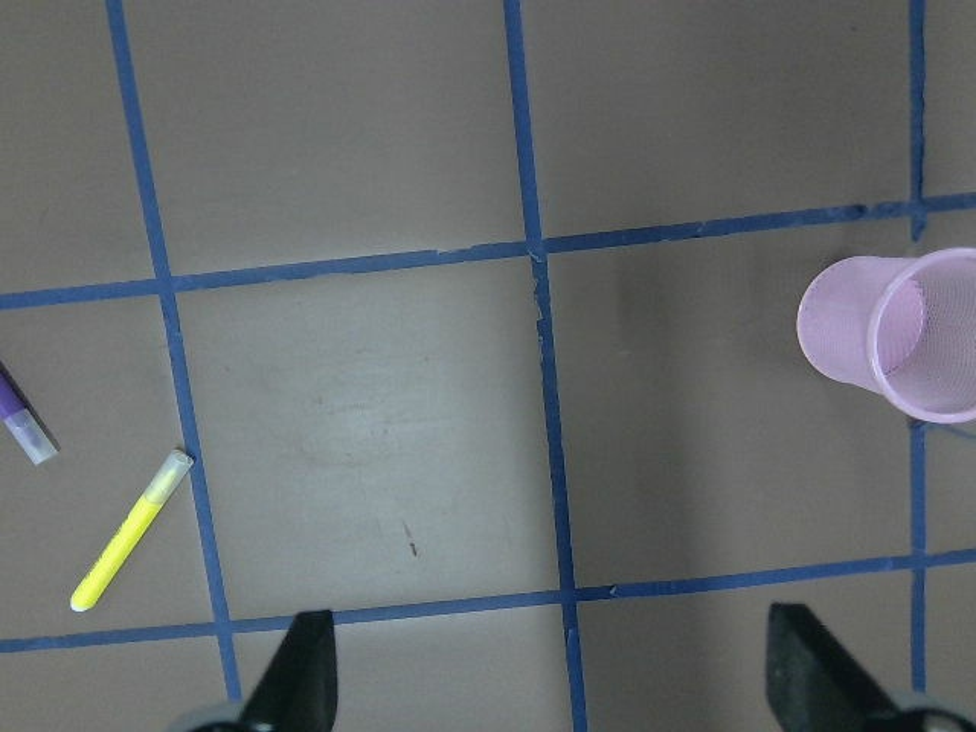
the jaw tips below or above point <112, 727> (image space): Above.
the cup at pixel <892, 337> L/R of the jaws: Right.
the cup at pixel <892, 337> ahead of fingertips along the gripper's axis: 0.304 m.
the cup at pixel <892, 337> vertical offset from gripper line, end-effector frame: Up: 0.044 m.
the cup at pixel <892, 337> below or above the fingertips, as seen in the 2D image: Above.
